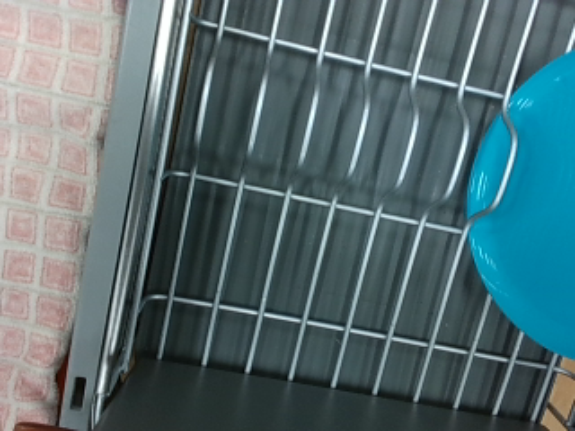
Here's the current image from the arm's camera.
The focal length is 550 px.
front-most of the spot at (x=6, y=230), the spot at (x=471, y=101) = The spot at (x=6, y=230).
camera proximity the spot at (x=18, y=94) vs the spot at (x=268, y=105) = The spot at (x=18, y=94).
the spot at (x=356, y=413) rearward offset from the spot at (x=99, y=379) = 5.4cm.
